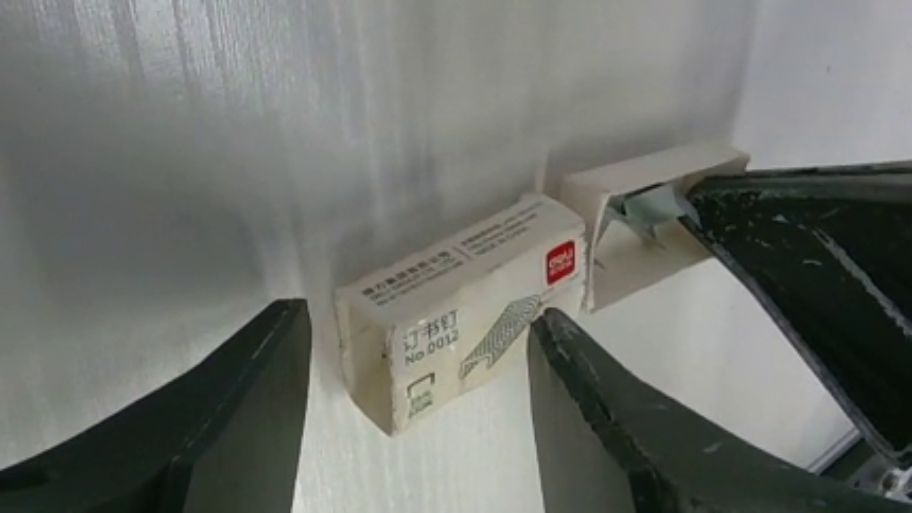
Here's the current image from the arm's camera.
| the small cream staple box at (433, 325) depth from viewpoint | 0.16 metres |
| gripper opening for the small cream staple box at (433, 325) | 0.03 metres |
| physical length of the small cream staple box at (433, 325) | 0.06 metres |
